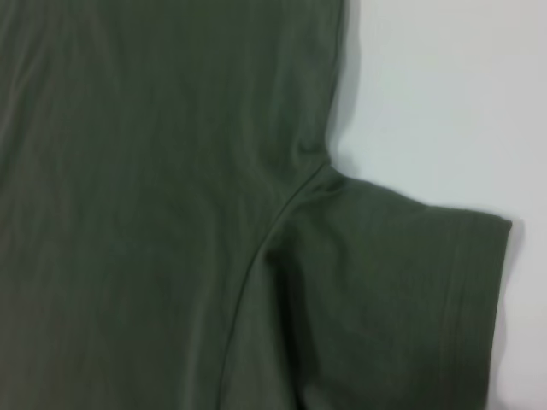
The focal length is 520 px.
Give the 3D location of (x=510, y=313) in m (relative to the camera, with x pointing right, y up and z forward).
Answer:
(0.093, -0.043, 0.210)

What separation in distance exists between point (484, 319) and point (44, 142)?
301 millimetres

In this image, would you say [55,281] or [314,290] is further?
[55,281]

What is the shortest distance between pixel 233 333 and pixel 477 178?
135 mm

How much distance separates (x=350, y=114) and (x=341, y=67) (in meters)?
0.032

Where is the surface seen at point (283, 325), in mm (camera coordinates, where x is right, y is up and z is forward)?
(2, -56, 243)

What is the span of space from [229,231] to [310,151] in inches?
2.37

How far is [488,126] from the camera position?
24.1 centimetres

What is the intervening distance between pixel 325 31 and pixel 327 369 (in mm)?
186

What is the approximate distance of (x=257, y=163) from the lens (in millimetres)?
281

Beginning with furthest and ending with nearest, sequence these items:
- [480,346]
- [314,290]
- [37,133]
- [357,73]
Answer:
[37,133] → [357,73] → [314,290] → [480,346]

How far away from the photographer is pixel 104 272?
0.298 meters

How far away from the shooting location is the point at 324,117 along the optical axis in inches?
10.59

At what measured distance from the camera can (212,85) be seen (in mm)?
319

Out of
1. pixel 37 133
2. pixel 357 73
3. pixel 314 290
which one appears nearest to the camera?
pixel 314 290

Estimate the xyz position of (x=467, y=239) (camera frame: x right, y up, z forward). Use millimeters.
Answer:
(81, -14, 224)

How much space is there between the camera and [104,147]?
0.335 m

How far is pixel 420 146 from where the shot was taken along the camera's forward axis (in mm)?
251

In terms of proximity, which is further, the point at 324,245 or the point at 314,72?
the point at 314,72

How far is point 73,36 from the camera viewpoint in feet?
1.289

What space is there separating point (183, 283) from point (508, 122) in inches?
7.01

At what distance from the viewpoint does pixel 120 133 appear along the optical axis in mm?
334

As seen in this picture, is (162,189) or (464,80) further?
(162,189)
